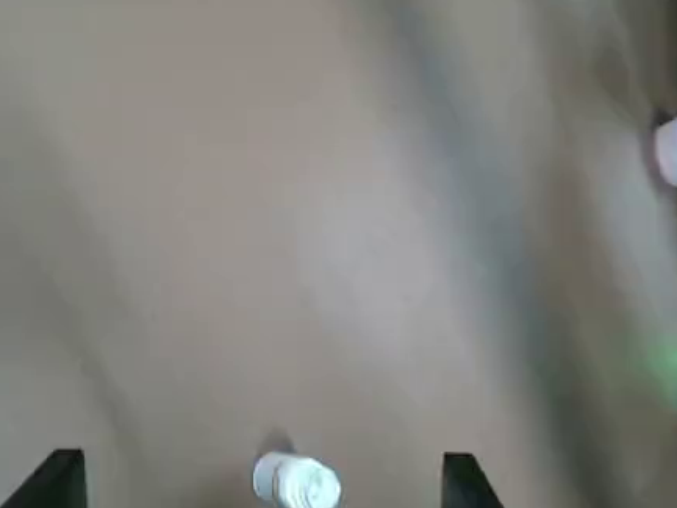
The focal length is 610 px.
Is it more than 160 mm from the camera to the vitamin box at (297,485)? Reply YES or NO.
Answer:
YES.
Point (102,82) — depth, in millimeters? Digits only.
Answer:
367
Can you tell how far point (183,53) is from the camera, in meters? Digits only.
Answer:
0.411
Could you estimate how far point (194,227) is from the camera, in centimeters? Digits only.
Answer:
39.8
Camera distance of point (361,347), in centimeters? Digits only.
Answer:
48.7
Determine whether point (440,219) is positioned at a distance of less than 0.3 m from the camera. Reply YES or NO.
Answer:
NO.
